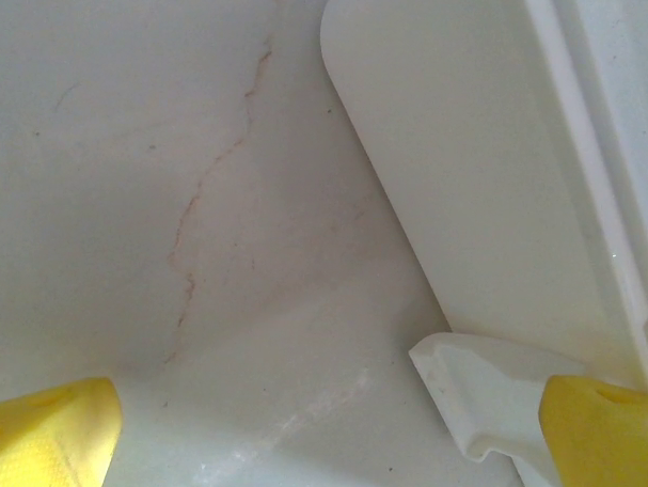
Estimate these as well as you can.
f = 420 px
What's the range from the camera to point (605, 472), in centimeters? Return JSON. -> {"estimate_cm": 7.4}
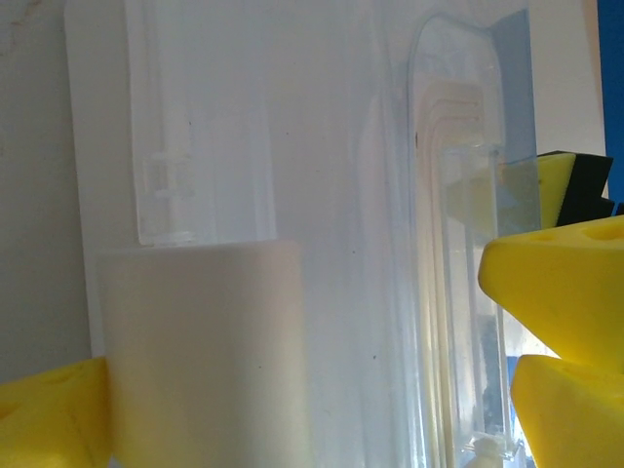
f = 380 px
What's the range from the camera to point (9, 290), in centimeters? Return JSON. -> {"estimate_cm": 12.6}
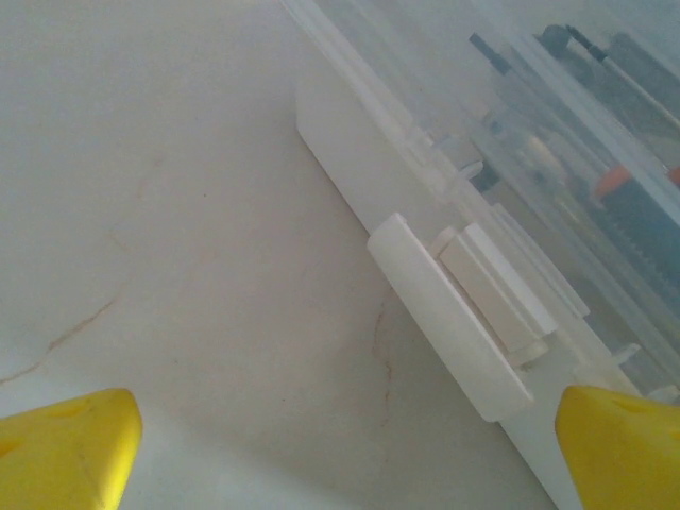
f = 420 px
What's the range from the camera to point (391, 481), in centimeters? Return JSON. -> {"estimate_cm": 14.2}
